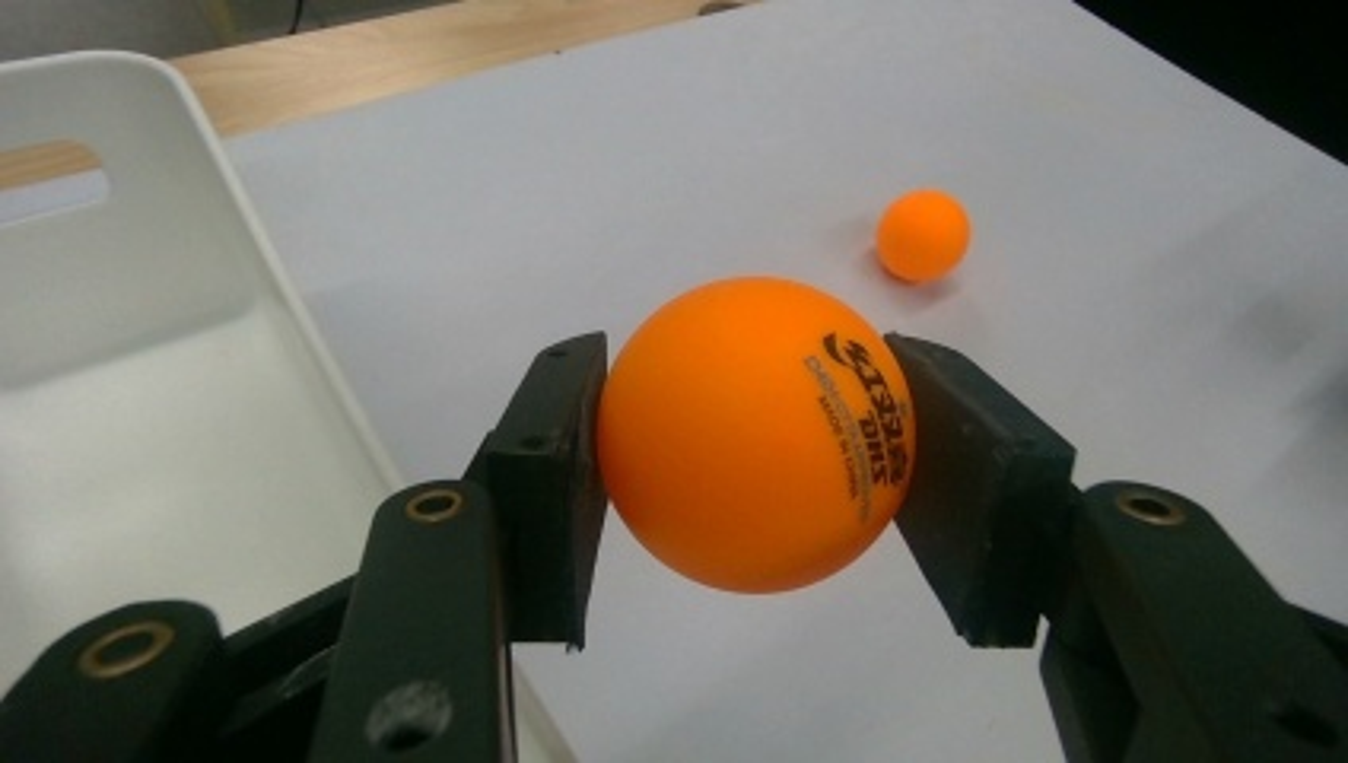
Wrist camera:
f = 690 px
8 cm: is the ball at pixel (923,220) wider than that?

No.

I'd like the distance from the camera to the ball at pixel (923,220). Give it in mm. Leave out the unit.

295

